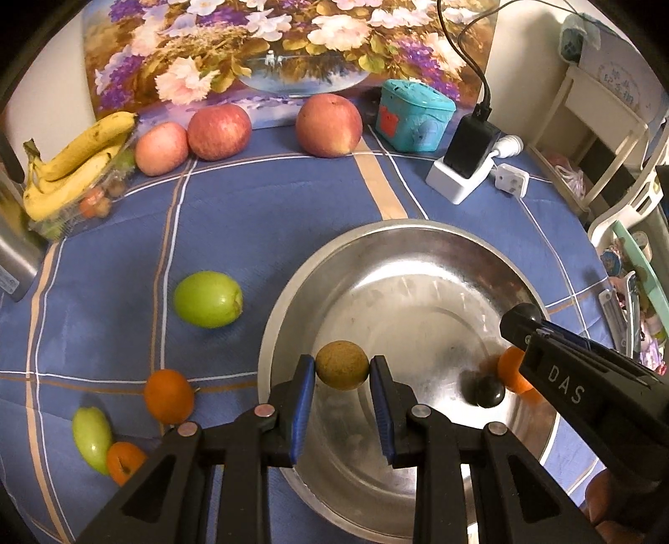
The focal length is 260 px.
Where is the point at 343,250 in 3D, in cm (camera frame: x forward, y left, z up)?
(17.2, -0.3, 3.0)

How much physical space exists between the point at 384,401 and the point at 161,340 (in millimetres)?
166

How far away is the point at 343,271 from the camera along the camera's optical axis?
7.05 inches

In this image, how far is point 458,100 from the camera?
285 mm

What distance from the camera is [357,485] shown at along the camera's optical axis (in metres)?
0.127

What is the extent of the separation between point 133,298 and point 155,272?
30 mm

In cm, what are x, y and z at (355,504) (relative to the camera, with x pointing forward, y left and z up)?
(11.2, -1.0, -12.2)

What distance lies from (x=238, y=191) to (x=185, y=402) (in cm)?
19.4

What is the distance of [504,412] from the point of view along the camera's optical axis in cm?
16.1

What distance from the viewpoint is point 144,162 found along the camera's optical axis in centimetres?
20.2

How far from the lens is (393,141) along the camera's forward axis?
0.280 metres

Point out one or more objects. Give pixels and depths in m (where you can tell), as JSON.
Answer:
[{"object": "pale green fruit", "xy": [93, 437]}, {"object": "small round brown-green fruit", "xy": [342, 360], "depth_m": 0.114}, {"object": "flower painting", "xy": [272, 46]}, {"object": "teal box", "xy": [412, 115], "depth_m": 0.234}, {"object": "wide steel bowl", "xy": [402, 239], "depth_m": 0.189}]

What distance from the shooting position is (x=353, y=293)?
0.612 feet

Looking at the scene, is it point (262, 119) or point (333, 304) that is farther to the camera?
point (262, 119)

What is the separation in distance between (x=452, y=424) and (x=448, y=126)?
41.8cm

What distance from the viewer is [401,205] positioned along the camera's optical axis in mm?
229

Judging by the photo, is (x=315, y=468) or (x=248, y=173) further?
(x=248, y=173)

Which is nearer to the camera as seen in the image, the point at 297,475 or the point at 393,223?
the point at 297,475
